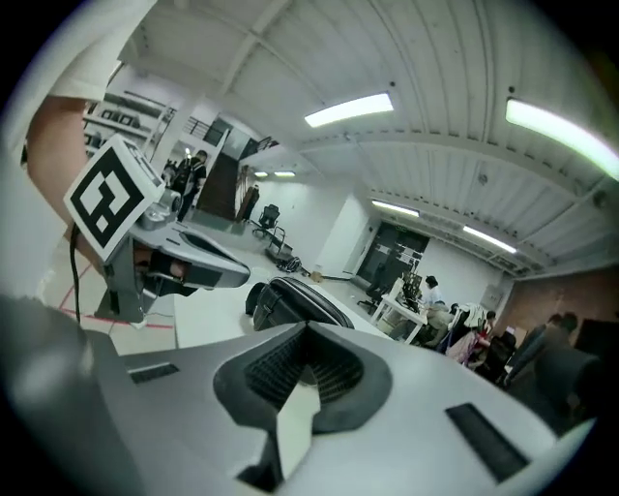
the surface at [366, 134] / the bag near [293, 300] distance (metres):
2.65
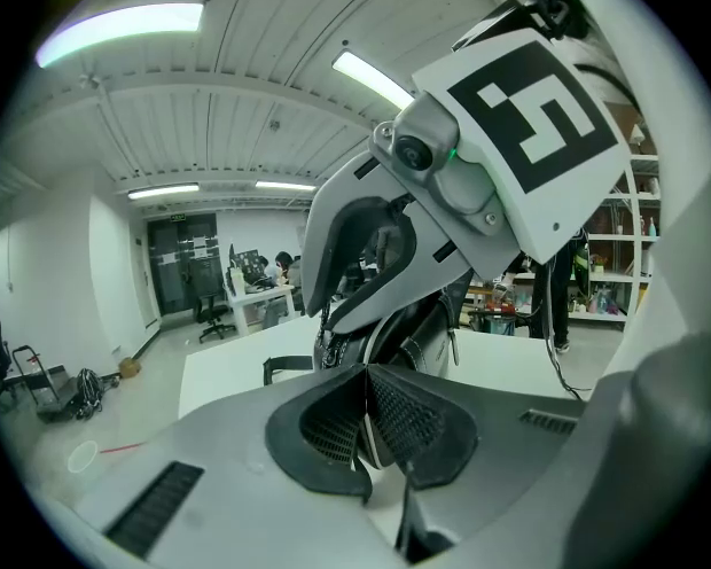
the surface at [379, 181] / the surface at [322, 223] distance (metres):
0.05
